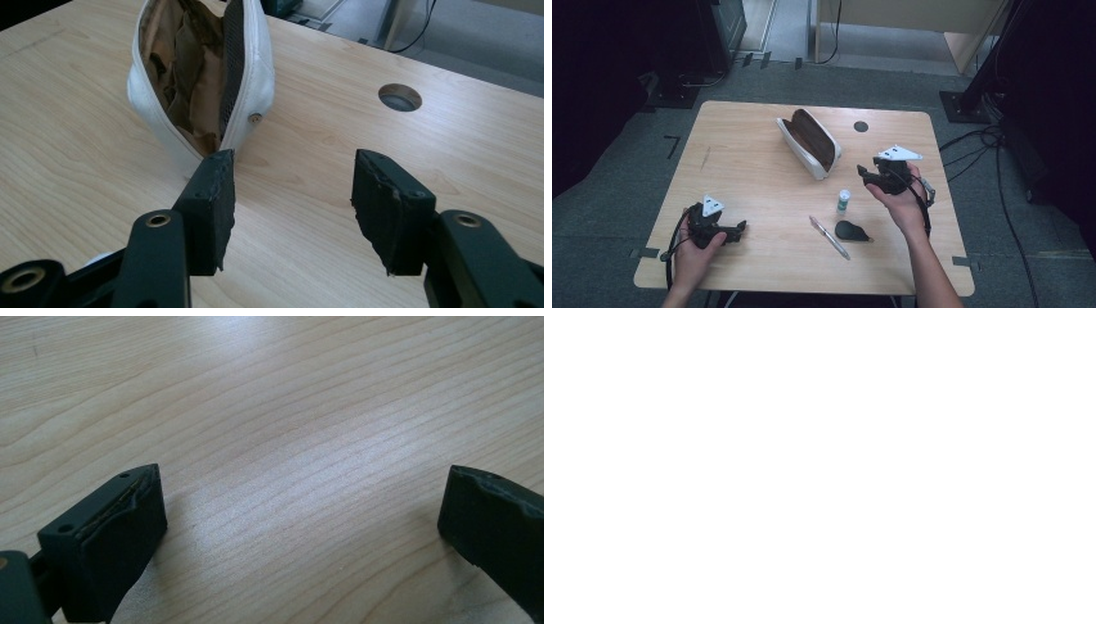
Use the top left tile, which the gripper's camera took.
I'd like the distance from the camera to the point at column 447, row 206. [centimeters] 24.0 cm
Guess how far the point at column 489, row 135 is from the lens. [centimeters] 29.0 cm
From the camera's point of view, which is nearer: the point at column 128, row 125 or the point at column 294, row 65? the point at column 128, row 125
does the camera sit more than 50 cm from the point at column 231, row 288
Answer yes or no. no
